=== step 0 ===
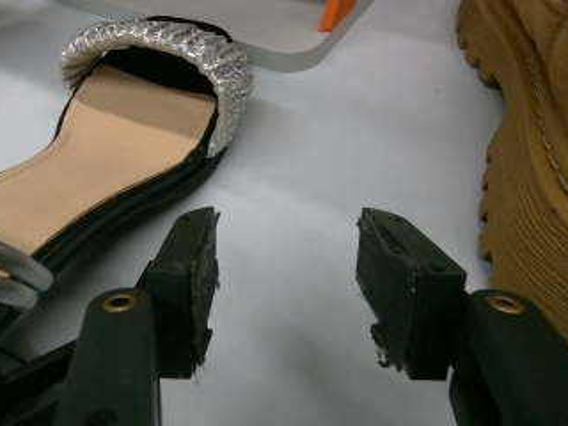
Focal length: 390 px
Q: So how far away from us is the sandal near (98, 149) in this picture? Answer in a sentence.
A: Looking through the camera, the sandal near (98, 149) is about 0.153 m away.
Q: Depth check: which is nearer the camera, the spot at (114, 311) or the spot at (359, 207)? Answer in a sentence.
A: The spot at (114, 311) and the spot at (359, 207) differ in depth, and the closer of them is the spot at (114, 311).
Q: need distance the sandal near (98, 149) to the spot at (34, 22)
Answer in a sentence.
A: The real-world distance between the sandal near (98, 149) and the spot at (34, 22) is approximately 0.173 m.
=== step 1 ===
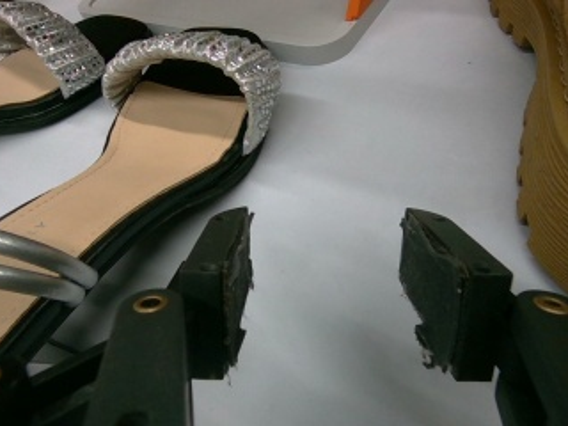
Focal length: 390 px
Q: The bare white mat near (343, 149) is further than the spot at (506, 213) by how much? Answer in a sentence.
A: Depth-wise, the bare white mat near (343, 149) exceeds the spot at (506, 213) by 0.035 m.
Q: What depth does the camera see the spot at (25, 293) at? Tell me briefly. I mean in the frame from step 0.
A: The spot at (25, 293) sits 0.087 m from the camera.
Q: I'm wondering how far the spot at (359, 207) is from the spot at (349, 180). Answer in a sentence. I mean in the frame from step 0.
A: The distance separating the spot at (349, 180) and the spot at (359, 207) is roughly 0.015 m.
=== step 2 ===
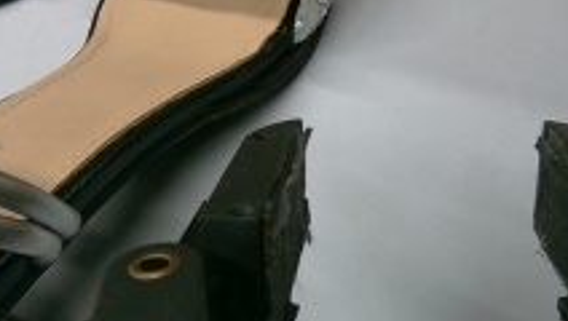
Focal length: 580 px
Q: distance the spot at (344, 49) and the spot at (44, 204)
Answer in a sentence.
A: The Euclidean distance from the spot at (344, 49) to the spot at (44, 204) measures 0.103 m.
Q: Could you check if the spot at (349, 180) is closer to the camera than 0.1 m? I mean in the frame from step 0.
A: no
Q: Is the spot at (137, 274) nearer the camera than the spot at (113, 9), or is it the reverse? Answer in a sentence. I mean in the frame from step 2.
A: Comparing how far the spot at (137, 274) and the spot at (113, 9) are from the camera, the nearer is the spot at (137, 274).
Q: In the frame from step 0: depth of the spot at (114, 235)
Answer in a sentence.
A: Measured from the camera, the spot at (114, 235) is 0.151 m away.
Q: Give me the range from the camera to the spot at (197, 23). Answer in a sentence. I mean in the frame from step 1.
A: The spot at (197, 23) appears at a camera distance of 0.257 m.
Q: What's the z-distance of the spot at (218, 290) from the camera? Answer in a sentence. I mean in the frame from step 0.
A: The spot at (218, 290) appears at a camera distance of 0.139 m.
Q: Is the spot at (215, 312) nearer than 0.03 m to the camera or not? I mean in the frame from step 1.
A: no
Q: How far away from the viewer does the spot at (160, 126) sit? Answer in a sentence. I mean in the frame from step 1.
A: The camera is separated from the spot at (160, 126) by 0.189 m.
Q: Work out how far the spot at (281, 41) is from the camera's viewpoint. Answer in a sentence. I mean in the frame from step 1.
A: The spot at (281, 41) appears at a camera distance of 0.223 m.
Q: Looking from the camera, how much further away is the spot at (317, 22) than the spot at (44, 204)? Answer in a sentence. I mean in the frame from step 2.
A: The range offset of the spot at (317, 22) beyond the spot at (44, 204) is 0.062 m.
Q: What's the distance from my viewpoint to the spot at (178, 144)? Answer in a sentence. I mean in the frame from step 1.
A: Along the camera's viewing axis, the spot at (178, 144) is 0.177 m out.
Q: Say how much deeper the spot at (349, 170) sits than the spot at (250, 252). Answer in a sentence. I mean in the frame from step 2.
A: Taking the spot at (250, 252) as the reference, the spot at (349, 170) is farther away by 0.084 m.
